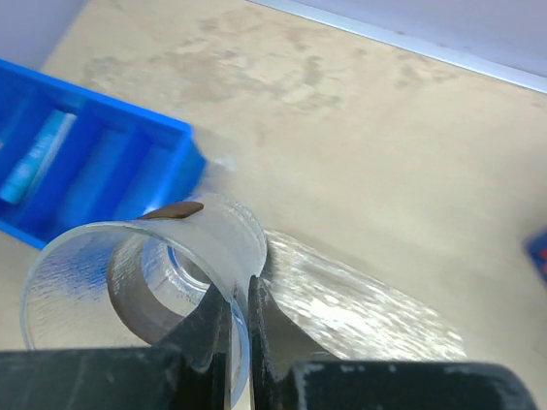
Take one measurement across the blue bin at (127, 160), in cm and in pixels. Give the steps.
Real size ~ 20.0 cm
Edges: (32, 246), (86, 89)
Size in pixels = sqrt((86 - 32)**2 + (246 - 89)**2) = 166 px
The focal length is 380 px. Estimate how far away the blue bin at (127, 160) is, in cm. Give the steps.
Distance = focal length * real size / size in pixels = 380 * 20.0 / 166 = 45.8 cm
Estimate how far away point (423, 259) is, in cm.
43.4
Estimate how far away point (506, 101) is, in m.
0.463
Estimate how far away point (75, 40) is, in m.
0.599
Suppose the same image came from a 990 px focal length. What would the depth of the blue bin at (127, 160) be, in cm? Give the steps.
Distance = focal length * real size / size in pixels = 990 * 20.0 / 166 = 119.3 cm
